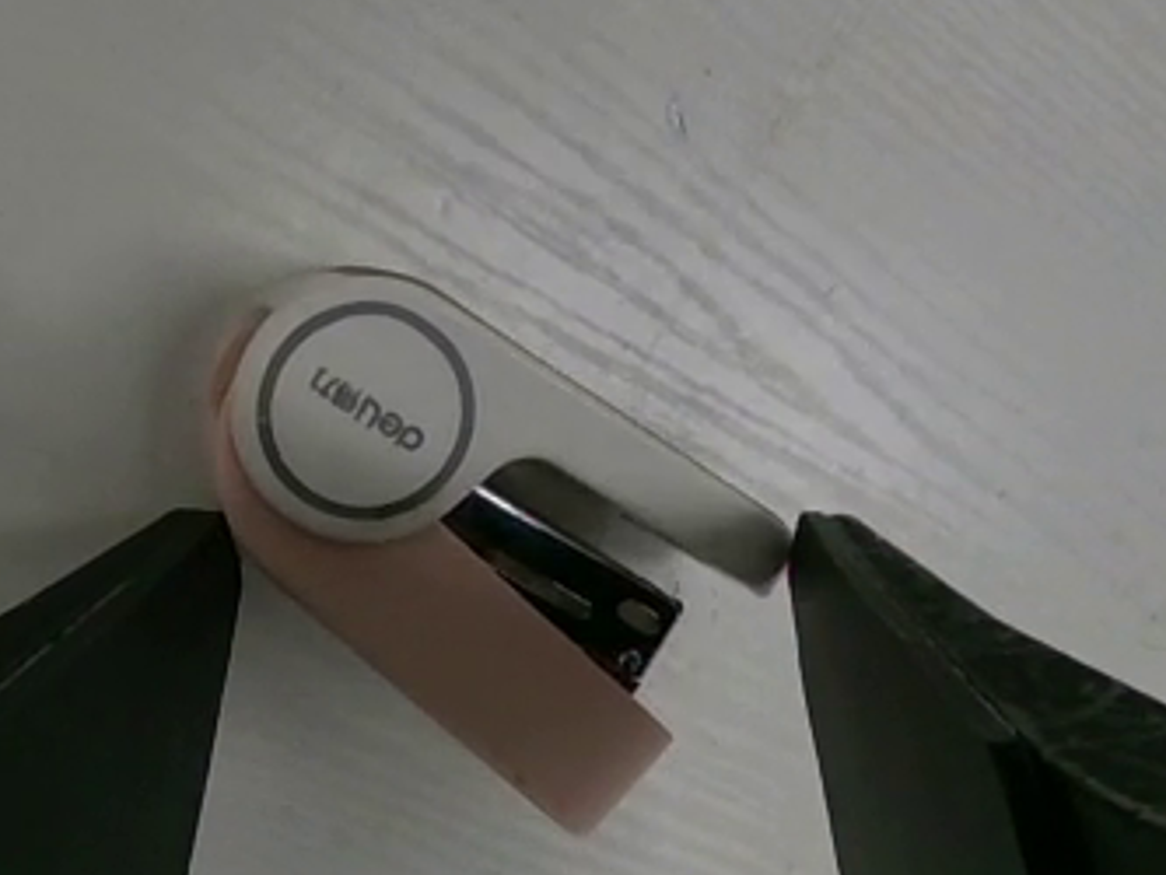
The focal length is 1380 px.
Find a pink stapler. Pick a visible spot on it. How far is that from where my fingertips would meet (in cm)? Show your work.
Where the fingertips would meet: pixel (509, 540), depth ≈ 14.9 cm
Pink stapler: pixel (369, 404), depth ≈ 14.3 cm
Forward = object depth - fingertip depth = 14.3 - 14.9 = -0.6 cm
Right of the fingertips ≈ -1.4 cm
Down from the fingertips ≈ -1.5 cm
Straight-line distance = √(forward² + right² + down²) = √((-0.6)² + (-1.4)² + (-1.5)²) = 2.1 cm
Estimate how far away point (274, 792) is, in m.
0.16
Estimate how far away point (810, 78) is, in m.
0.17
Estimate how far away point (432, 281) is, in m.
0.16
